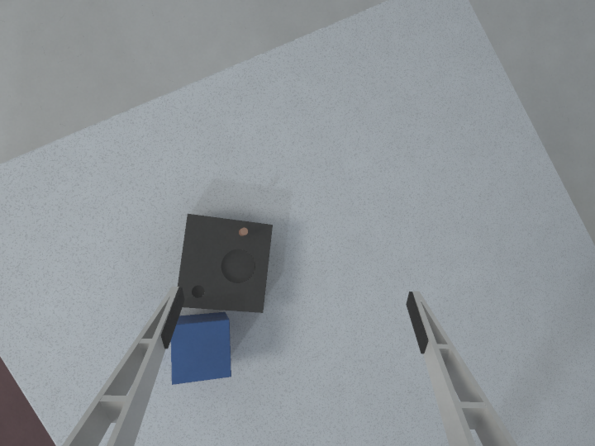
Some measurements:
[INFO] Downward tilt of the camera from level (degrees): 74
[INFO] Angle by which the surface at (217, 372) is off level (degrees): 0
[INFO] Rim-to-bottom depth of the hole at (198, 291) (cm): 0.5
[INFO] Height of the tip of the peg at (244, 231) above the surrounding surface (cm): 1.7
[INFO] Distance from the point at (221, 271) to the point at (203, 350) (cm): 8.1
